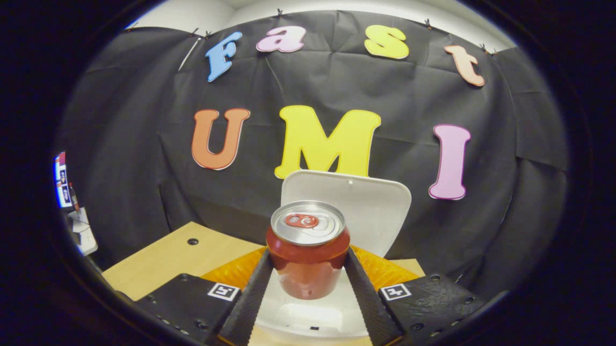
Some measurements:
(1) Check whether the distance from the camera to the pop can at pixel 308,250 exceeds 0.06 meters.
Solution: Yes.
(2) How far apart are the spot at pixel 378,134 and the pop can at pixel 308,250 in real space, point to point, in metres? Roughly is fine.
Solution: 0.54 meters.
(3) The spot at pixel 268,75 is how far from the spot at pixel 194,68, in metres? Roughly is fine.
Solution: 0.53 meters.
